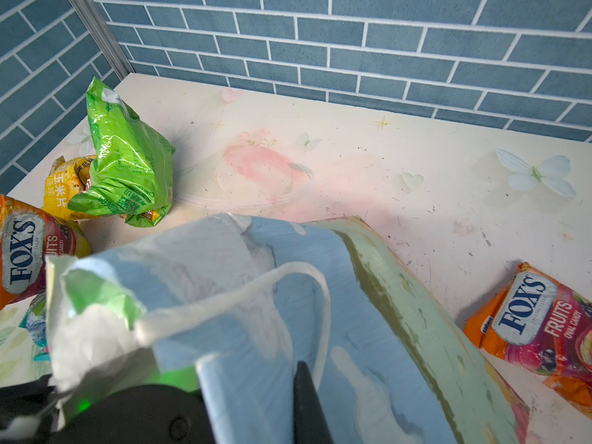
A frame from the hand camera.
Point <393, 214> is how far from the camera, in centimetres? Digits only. 39.5
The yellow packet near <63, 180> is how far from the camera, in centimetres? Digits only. 39.9
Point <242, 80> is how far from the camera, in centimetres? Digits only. 59.2
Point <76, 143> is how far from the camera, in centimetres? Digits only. 53.6
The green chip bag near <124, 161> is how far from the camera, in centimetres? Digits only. 35.0
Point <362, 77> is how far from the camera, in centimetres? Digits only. 49.7
